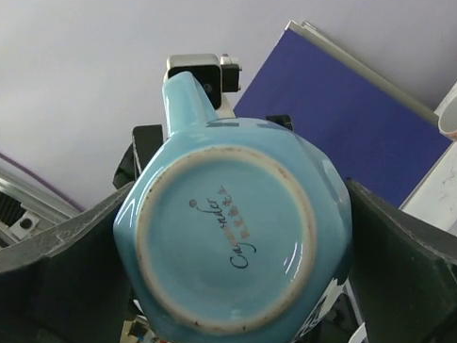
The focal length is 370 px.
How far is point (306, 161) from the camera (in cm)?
9.6
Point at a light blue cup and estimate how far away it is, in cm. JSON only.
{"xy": [234, 223], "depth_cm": 9.3}
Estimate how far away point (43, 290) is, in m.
0.069
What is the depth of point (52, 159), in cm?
80.6
